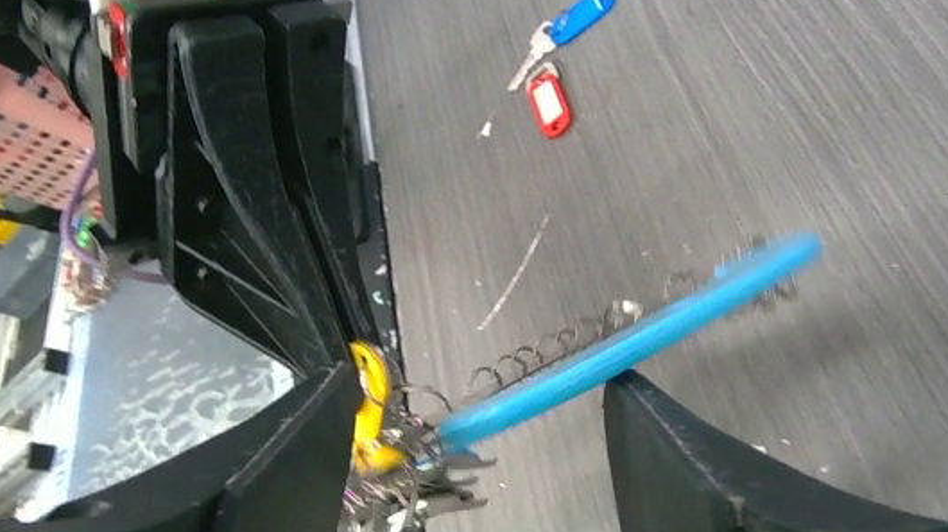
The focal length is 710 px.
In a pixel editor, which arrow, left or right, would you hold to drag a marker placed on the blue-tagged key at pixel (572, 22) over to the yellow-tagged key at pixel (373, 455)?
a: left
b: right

a

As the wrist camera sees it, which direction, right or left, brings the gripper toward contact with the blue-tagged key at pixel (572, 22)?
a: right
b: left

a

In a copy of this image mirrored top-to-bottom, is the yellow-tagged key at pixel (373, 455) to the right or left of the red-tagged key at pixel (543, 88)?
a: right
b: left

b

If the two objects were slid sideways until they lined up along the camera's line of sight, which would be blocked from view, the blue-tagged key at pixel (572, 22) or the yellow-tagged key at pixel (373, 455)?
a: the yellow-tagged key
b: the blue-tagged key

b

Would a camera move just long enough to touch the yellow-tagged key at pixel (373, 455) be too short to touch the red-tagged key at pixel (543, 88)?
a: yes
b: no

a

